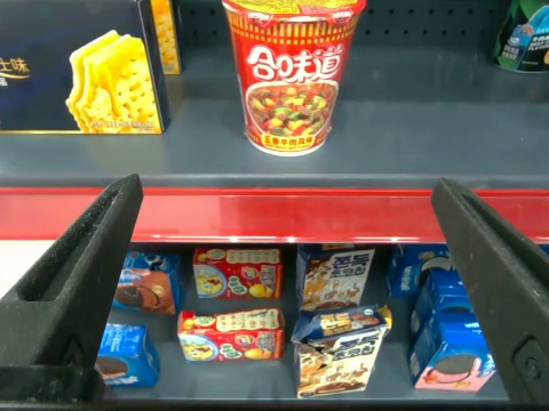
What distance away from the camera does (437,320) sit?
51.4 cm

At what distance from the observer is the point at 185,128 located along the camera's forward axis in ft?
1.029

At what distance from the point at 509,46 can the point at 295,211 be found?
34.3 centimetres

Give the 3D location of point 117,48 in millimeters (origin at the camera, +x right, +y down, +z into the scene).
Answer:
(-113, -113, 263)

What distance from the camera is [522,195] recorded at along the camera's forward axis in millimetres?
287

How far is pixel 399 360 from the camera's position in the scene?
1.955ft

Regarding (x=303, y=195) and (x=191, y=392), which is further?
(x=191, y=392)

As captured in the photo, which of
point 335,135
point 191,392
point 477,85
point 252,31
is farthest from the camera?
point 191,392

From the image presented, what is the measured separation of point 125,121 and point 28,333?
0.261m

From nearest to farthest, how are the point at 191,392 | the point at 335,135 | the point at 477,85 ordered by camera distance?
1. the point at 335,135
2. the point at 477,85
3. the point at 191,392

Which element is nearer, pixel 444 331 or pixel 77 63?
pixel 77 63

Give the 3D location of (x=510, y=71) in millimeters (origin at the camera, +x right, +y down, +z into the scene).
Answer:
(267, -152, 434)

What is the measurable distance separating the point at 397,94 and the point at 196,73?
0.679 feet

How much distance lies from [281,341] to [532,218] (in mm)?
379

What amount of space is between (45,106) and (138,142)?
3.07 inches

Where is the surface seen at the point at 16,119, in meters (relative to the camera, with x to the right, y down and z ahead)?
(-0.210, -0.070, 0.293)

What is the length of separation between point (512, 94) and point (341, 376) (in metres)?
0.400

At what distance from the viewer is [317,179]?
0.273 metres

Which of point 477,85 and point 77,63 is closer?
point 77,63

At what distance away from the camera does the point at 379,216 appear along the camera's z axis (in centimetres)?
27.3

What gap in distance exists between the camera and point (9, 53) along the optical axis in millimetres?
260

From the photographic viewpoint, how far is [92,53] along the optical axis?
0.263 meters

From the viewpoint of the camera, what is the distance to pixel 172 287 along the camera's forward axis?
1.996 ft
